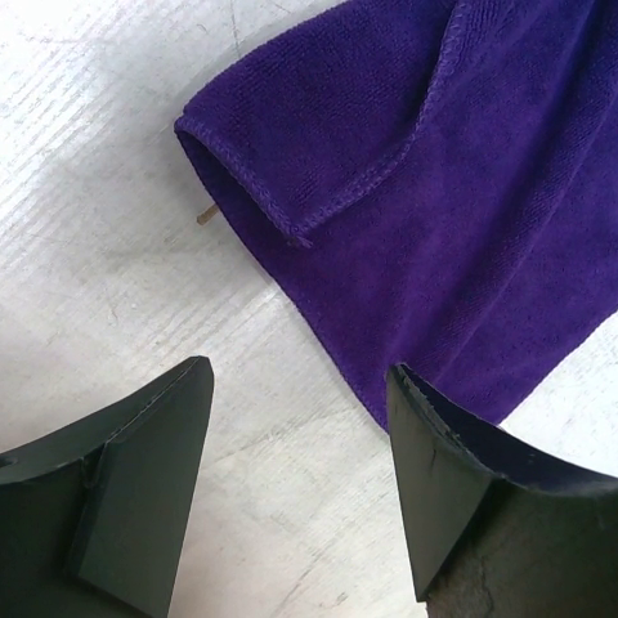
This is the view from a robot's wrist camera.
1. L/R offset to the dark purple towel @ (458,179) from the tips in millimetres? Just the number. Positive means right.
62
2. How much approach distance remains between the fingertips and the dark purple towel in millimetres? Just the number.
90
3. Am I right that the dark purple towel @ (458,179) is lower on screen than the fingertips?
no
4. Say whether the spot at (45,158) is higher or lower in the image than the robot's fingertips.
higher
